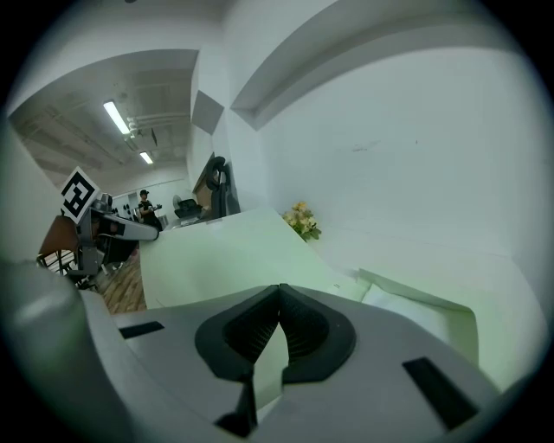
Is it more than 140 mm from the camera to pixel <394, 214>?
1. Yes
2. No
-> 1.
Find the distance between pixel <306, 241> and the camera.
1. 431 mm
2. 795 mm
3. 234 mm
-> 1.
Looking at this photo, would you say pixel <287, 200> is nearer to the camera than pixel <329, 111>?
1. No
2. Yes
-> 1.
